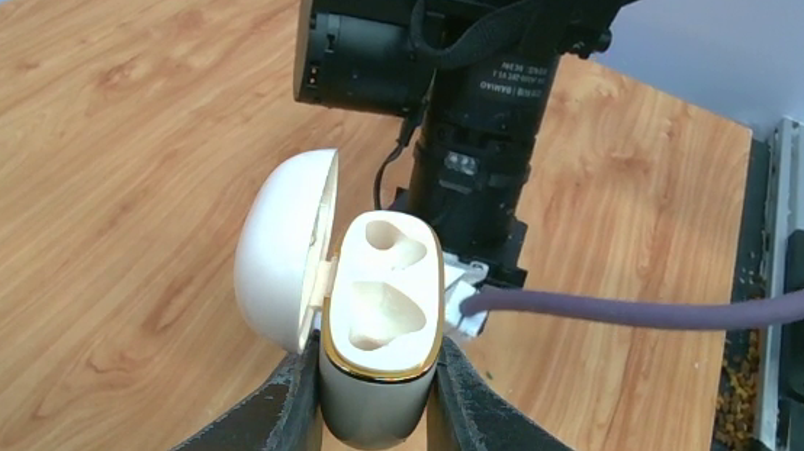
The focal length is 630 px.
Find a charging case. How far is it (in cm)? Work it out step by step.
Position in the image: (370, 286)
Endpoints: (265, 181), (427, 390)
Apparent size = √((427 − 265)² + (390 − 181)²) = 264 px
True size ≈ 4.9 cm
Depth = focal length × true size / apparent size = 630 × 4.9 / 264 = 11.7 cm
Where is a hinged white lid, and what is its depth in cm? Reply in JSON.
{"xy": [280, 271], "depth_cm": 10.9}
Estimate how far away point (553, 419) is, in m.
0.415
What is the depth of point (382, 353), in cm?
11.0
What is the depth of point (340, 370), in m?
0.108
